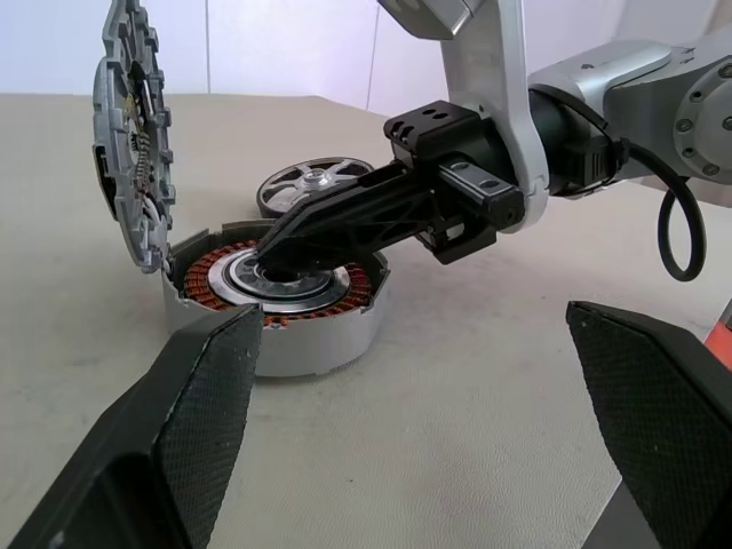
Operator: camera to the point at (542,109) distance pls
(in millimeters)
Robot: 181 millimeters
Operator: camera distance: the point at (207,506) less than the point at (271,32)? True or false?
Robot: true
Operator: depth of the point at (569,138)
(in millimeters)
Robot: 181 millimeters
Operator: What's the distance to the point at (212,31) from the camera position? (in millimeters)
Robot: 701 millimeters
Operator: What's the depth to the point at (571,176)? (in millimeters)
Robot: 184 millimeters
